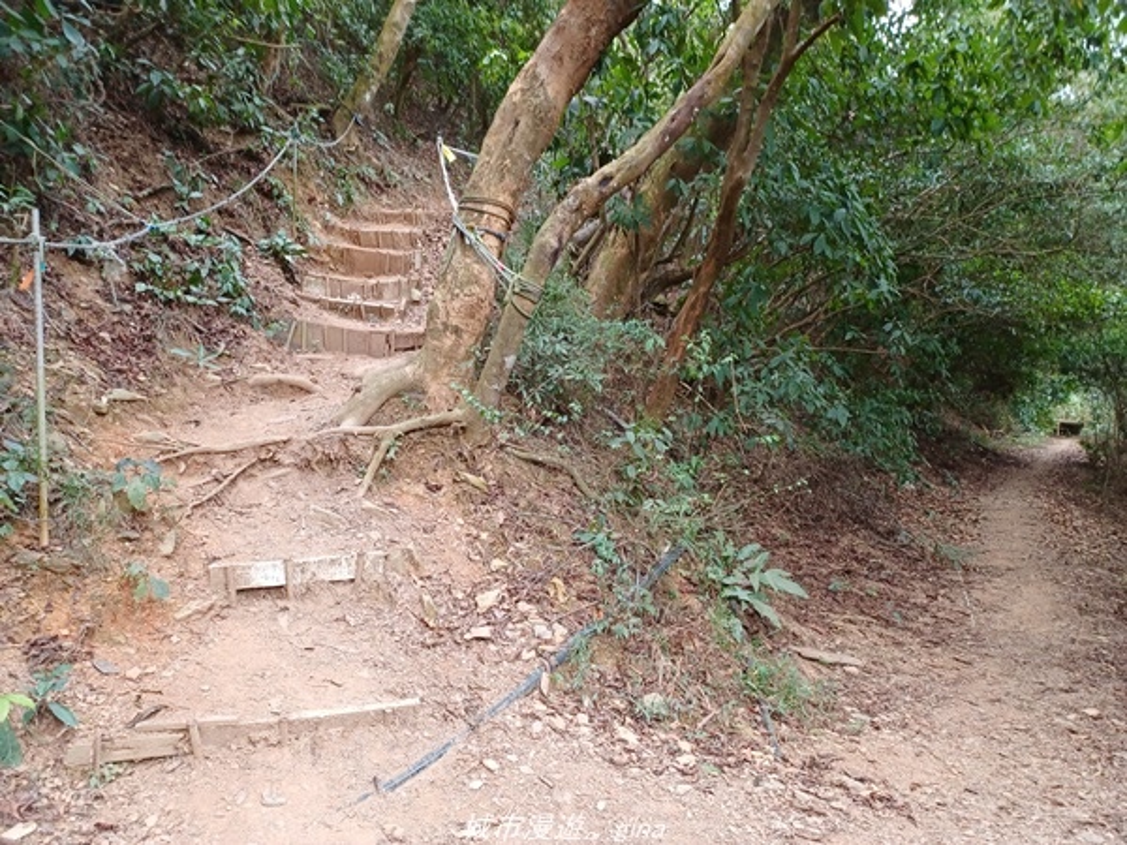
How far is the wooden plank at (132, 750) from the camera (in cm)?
285.0
